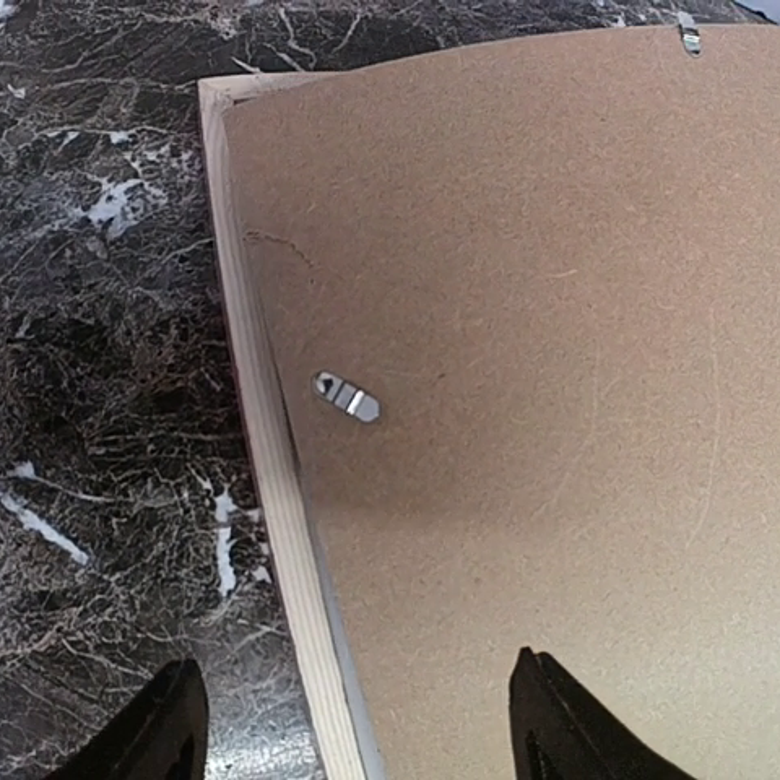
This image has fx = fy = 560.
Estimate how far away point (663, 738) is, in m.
0.157
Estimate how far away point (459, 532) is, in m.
0.176
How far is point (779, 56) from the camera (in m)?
0.162
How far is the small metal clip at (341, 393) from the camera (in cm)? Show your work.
Physical span ≈ 2.5 cm
Edges: (314, 377), (378, 416)
Span in pixels = sqrt((378 - 314)^2 + (416 - 377)^2) = 75 px
Depth = focal length * physical span / span in pixels = 560 * 2.5 / 75 = 18.7 cm
